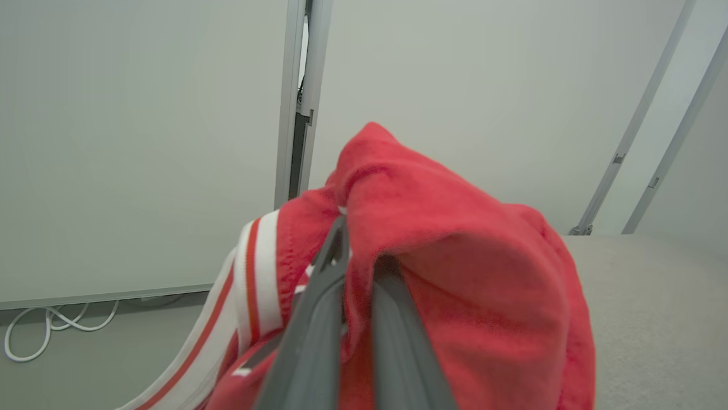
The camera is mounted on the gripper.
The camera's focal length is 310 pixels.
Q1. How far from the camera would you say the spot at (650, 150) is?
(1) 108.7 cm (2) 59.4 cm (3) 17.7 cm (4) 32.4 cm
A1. (1) 108.7 cm

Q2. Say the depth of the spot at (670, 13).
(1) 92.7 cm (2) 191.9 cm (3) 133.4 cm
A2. (1) 92.7 cm

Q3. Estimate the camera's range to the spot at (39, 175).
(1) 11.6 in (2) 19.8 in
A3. (2) 19.8 in

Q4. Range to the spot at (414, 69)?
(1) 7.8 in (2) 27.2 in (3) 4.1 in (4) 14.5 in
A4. (2) 27.2 in

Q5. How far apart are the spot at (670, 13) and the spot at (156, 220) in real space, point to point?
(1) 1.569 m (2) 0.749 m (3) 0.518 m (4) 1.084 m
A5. (1) 1.569 m

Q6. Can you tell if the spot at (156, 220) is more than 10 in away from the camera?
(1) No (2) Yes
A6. (2) Yes

